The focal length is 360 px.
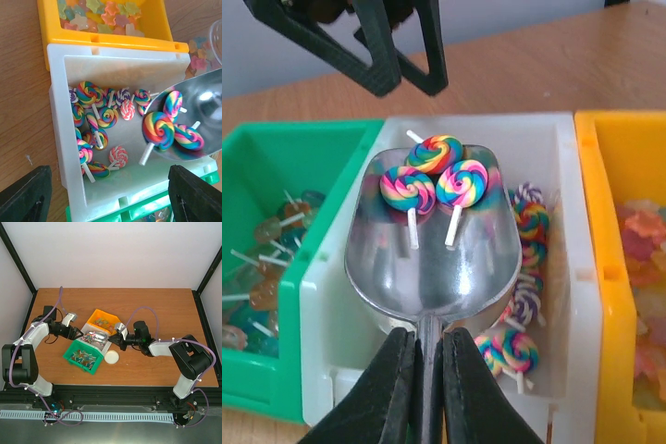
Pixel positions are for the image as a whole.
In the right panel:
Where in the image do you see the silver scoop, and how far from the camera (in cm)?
(427, 251), 14.1 cm

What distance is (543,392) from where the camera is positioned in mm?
183

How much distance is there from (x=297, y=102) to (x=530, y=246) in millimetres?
395

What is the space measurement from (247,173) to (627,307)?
259 mm

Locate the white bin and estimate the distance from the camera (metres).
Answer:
[574, 278], 0.141 metres

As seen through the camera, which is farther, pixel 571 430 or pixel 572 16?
pixel 572 16

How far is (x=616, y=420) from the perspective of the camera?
5.12 inches

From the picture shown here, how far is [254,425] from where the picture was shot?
0.188m

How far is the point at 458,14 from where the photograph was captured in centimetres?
57.7

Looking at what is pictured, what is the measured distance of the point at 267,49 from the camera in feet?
1.746

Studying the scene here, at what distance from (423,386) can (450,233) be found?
7.8 centimetres

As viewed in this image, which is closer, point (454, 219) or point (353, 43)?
point (454, 219)

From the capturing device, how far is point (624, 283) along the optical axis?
134 millimetres

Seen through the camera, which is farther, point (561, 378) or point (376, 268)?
point (561, 378)

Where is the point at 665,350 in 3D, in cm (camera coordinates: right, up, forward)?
(11.1, -6.5, 18.6)

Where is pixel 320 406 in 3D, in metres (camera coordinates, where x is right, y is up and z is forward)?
(-0.054, -0.080, 0.154)

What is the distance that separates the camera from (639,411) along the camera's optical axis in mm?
134

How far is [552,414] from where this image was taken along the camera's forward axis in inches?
5.40

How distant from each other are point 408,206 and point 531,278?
0.332 feet
